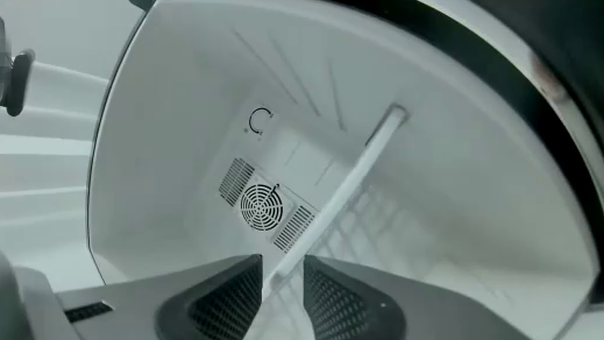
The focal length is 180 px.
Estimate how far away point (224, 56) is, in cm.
19.8
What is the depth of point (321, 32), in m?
0.07
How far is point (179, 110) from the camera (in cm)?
21.5
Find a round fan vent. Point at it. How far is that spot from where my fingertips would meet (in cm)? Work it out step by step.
Where the fingertips would meet: at (274, 255), depth ≈ 10.7 cm
Round fan vent: at (262, 207), depth ≈ 29.7 cm
Forward = object depth - fingertip depth = 29.7 - 10.7 = 19.0 cm
Right of the fingertips ≈ -3.2 cm
Down from the fingertips ≈ 0.8 cm
Straight-line distance = sqrt(forward^2 + right^2 + down^2) = sqrt(19.0^2 + (-3.2)^2 + 0.8^2) = 19.3 cm
